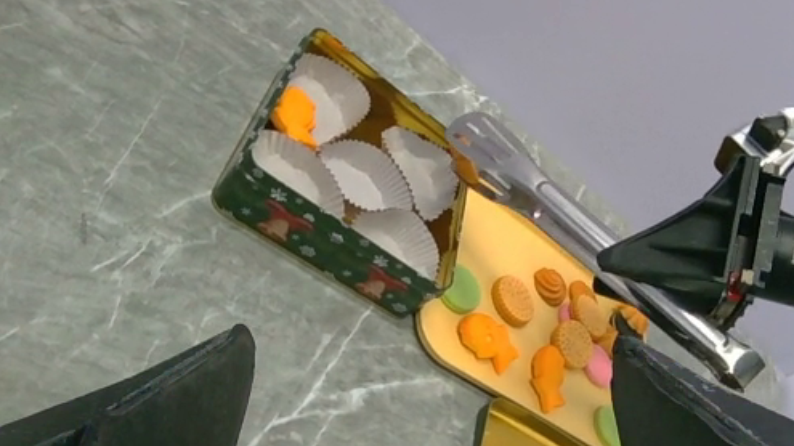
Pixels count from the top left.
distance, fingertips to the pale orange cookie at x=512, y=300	428 millimetres
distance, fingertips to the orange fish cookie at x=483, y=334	372 millimetres
